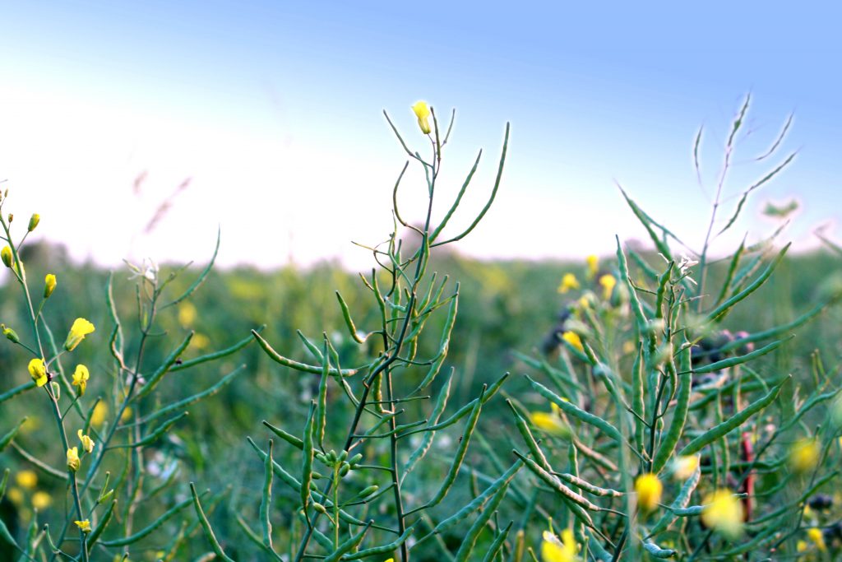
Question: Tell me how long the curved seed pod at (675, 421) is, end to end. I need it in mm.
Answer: Roughly 60 mm

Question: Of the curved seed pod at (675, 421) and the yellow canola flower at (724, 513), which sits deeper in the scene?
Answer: The curved seed pod

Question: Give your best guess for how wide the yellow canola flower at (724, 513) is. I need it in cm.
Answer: Roughly 1.4 cm

